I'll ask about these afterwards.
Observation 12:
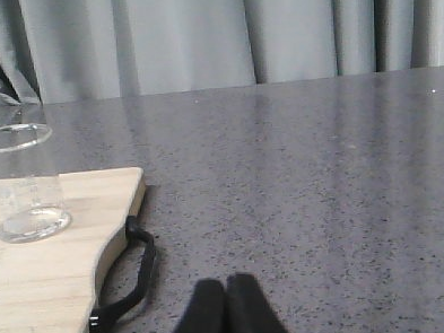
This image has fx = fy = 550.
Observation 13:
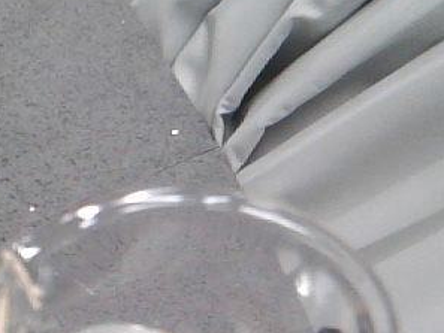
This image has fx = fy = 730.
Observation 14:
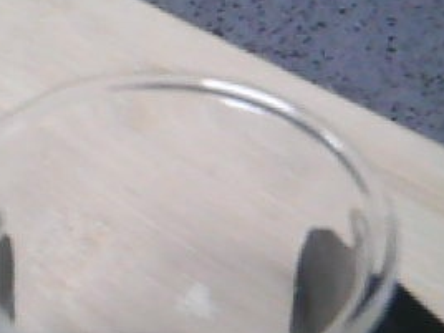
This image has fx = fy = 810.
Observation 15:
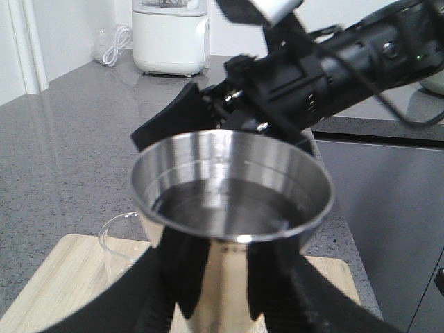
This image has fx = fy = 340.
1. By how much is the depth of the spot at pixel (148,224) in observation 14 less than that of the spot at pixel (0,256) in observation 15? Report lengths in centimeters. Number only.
19
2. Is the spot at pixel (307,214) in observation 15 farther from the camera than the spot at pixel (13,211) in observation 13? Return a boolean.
False
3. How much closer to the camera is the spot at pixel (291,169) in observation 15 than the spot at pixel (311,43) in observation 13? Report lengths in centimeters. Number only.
47
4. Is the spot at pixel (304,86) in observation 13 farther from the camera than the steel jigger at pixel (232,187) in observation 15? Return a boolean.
True
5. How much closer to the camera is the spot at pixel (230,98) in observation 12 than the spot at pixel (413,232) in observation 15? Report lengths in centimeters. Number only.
17
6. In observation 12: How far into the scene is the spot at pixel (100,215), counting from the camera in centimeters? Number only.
37
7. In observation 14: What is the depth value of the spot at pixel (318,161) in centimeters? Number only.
11
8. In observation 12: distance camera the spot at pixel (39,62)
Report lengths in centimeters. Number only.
74
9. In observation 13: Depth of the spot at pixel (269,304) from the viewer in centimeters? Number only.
11
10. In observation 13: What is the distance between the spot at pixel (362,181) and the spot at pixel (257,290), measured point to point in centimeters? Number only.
50
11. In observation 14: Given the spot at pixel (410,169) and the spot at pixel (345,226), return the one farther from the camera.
spot at pixel (410,169)
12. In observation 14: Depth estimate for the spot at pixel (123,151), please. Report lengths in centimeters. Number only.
12
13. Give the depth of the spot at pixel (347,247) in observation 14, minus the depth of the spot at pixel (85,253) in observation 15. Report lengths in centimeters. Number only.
-20
